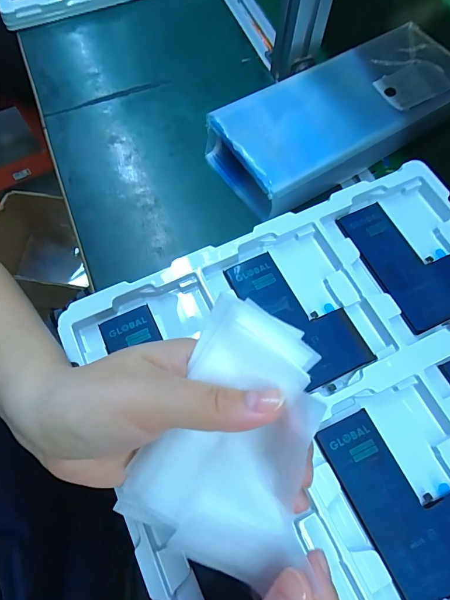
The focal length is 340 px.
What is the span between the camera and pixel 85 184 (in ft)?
1.33

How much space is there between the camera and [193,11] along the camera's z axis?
551 mm

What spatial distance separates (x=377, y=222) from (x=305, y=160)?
0.13 m

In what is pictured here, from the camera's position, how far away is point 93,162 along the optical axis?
411mm

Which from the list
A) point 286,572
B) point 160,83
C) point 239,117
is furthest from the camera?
point 160,83

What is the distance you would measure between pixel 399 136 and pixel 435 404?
311 millimetres

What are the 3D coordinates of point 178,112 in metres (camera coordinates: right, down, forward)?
(-0.059, -0.230, 0.448)

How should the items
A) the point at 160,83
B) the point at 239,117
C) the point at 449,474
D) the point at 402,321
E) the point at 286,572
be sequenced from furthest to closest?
the point at 160,83 > the point at 239,117 > the point at 402,321 > the point at 449,474 > the point at 286,572

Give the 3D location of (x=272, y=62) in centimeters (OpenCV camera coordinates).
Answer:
(5.9, -29.7, 46.9)

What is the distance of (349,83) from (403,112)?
0.227 ft

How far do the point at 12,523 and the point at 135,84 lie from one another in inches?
19.31

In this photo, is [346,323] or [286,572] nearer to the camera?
[286,572]

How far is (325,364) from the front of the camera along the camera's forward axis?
239 millimetres

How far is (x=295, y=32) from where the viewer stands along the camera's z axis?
0.42 meters

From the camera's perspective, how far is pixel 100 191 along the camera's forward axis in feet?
1.31

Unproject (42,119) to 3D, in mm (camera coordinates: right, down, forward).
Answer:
(-228, -221, 439)

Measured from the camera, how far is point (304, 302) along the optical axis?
0.846 ft

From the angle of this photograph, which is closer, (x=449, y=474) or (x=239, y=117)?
(x=449, y=474)

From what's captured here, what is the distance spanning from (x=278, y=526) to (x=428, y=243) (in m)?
0.24

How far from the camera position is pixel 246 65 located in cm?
48.8

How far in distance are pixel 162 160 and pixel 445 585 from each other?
446 millimetres

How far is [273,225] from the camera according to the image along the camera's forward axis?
278 mm
